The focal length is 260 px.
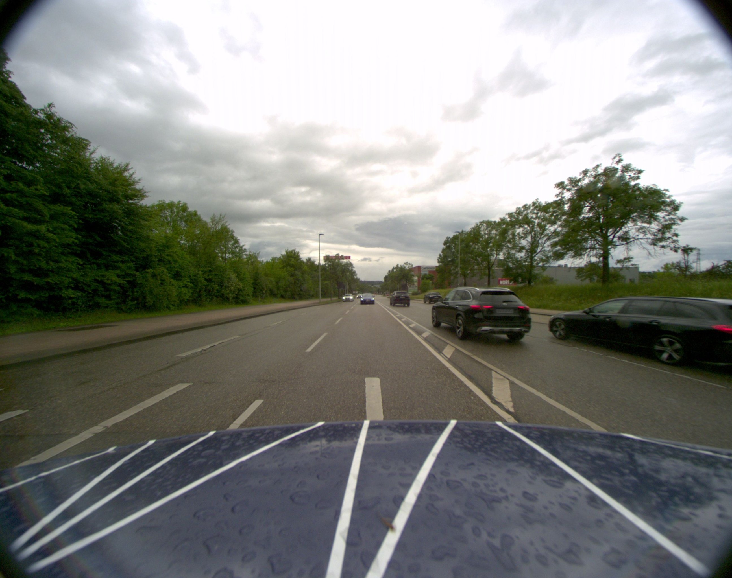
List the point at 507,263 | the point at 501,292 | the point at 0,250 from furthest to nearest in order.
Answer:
the point at 501,292
the point at 507,263
the point at 0,250

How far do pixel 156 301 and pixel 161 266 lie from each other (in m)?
2.62

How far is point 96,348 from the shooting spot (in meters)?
7.87

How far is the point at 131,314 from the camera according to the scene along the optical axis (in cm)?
1608

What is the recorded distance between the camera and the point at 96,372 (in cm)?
577

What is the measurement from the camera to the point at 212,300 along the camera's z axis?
975 inches

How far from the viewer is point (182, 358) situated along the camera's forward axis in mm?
6840

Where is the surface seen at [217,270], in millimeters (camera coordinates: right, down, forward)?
(-14619, -2107, 24997)

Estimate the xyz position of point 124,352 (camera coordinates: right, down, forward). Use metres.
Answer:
(-7.21, 1.81, 7.64)

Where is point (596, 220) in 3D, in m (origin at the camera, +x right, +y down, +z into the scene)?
(17.96, -5.57, 20.20)

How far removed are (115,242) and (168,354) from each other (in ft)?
40.4

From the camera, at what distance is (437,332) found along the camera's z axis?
10.4 meters

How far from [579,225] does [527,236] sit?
6.84 m

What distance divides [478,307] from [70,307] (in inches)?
768

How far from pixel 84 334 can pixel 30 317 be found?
513cm

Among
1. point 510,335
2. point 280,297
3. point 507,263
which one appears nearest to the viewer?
point 510,335

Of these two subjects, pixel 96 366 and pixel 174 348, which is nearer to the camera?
pixel 96 366

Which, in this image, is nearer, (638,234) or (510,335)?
(510,335)

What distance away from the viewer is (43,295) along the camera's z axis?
1149 cm

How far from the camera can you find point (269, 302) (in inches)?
1280

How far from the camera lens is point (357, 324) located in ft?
42.6

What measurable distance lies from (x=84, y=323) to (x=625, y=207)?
1373 inches

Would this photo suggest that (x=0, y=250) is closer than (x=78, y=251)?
Yes
